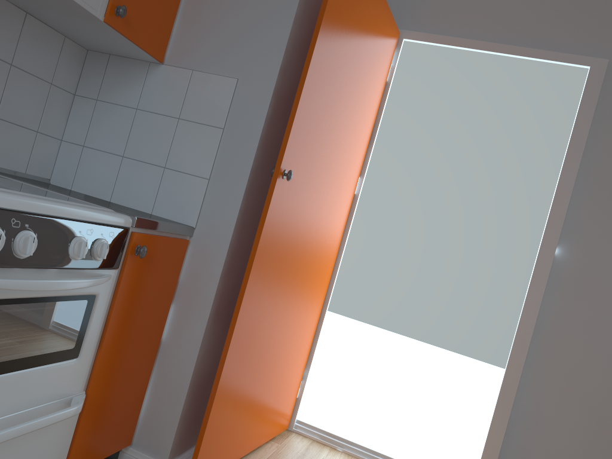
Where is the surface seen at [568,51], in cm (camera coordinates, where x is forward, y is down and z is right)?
(242, -79, 127)

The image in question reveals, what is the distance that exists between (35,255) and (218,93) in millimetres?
944

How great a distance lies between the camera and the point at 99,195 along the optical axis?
2005mm

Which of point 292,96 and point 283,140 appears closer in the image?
point 283,140

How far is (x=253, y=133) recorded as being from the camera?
1845mm

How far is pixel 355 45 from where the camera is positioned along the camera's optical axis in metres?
2.12

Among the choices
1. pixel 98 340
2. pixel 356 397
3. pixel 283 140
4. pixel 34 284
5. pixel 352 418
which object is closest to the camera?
pixel 34 284

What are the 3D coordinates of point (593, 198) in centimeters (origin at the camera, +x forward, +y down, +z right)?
(233, -11, 134)

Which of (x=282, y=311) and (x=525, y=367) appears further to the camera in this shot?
(x=525, y=367)

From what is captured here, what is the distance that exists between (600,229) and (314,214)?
49.8 inches

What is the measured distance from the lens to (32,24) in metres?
1.83

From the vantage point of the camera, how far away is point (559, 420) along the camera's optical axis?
2.29 m

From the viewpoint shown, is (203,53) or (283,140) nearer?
(283,140)

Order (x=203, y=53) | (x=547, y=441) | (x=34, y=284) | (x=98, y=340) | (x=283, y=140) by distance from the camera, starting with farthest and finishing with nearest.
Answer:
(x=547, y=441) > (x=203, y=53) > (x=283, y=140) > (x=98, y=340) > (x=34, y=284)

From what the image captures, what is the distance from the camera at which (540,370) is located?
7.63 feet

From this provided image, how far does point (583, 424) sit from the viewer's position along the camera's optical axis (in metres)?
2.26

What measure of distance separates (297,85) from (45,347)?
50.0 inches

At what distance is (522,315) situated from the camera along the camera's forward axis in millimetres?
2342

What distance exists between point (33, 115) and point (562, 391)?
7.95 feet

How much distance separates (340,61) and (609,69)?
1.28 metres

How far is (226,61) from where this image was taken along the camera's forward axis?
6.25 ft

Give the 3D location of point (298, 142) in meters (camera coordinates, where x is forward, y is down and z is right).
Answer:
(1.87, -0.29, 0.03)

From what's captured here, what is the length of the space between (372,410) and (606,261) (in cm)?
538
